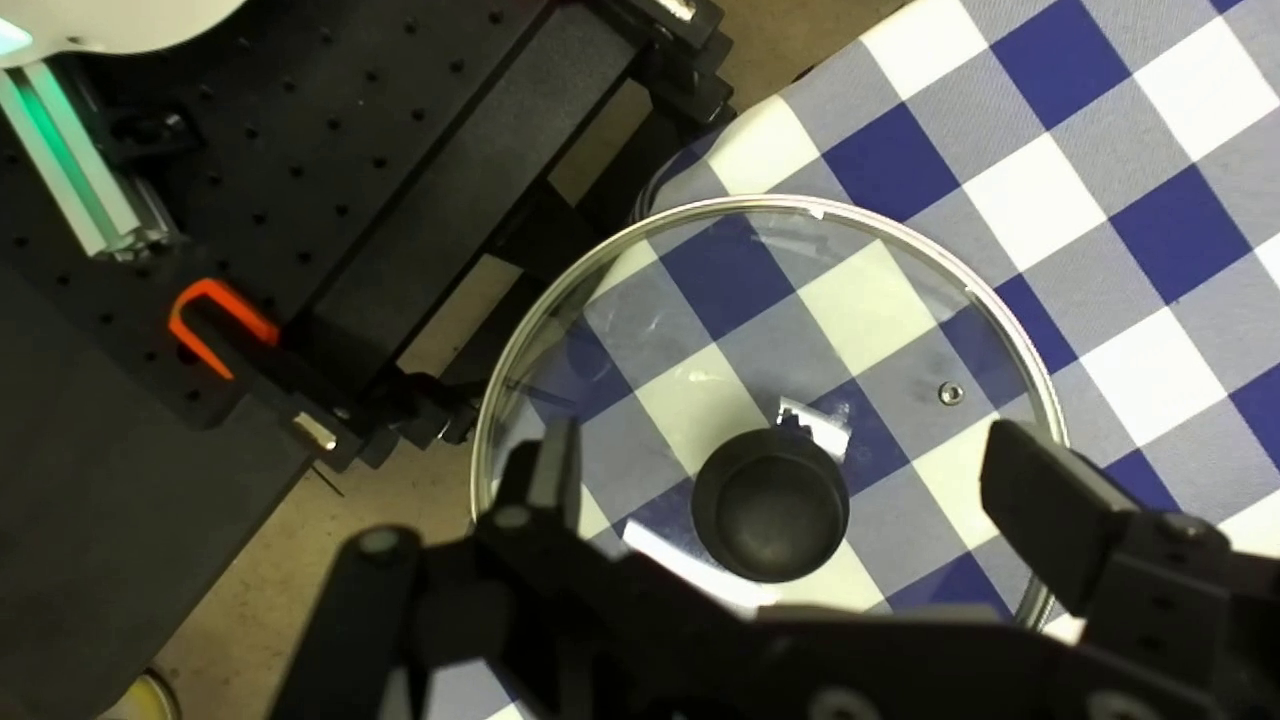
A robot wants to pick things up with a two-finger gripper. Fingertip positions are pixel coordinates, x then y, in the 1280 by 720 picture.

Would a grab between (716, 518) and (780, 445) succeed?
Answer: No

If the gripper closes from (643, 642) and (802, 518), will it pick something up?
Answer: No

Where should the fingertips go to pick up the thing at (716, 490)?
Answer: [[671, 533], [857, 455]]

